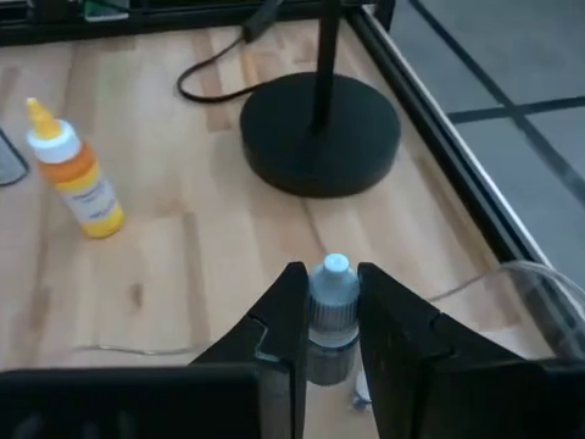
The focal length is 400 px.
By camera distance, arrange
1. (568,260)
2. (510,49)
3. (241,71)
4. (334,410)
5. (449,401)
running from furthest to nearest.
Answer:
(510,49)
(568,260)
(241,71)
(334,410)
(449,401)

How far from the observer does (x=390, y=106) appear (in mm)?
384

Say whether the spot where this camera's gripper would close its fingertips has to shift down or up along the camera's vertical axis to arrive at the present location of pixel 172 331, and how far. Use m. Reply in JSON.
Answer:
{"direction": "down", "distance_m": 0.059}

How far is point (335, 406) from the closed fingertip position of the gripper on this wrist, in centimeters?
17.1

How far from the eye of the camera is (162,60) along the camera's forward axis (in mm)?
468

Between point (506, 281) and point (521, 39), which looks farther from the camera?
point (521, 39)

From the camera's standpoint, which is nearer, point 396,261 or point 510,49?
point 396,261

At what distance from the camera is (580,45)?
213.2 centimetres

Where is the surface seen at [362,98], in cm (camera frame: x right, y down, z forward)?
(7.0, -12.0, 39.0)

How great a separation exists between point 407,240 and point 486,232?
0.215 ft

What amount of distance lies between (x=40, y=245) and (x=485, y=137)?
5.728ft

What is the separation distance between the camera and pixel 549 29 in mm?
2225

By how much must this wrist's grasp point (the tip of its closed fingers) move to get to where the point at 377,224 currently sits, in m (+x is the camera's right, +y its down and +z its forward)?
(0.058, -0.013, 0.223)

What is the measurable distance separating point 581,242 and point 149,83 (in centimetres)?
152.4

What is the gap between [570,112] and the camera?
178.4cm

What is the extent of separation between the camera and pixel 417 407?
63 mm

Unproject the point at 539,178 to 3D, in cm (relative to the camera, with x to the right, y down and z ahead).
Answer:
(98.2, -16.2, 154.1)

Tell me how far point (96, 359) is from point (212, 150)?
203mm

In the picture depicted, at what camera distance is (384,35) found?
484 millimetres

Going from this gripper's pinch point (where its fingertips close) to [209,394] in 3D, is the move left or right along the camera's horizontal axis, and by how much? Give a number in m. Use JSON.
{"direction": "left", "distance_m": 0.020}

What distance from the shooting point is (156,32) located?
1.652 feet

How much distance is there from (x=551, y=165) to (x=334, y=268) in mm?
1830

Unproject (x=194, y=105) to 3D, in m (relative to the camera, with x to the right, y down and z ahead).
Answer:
(-0.103, -0.120, 0.420)

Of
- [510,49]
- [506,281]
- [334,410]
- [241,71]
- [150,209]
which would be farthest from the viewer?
[510,49]

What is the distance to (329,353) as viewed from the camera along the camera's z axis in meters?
0.11

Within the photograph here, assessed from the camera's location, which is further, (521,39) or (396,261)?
(521,39)

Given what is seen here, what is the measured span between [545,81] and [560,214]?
0.88 metres
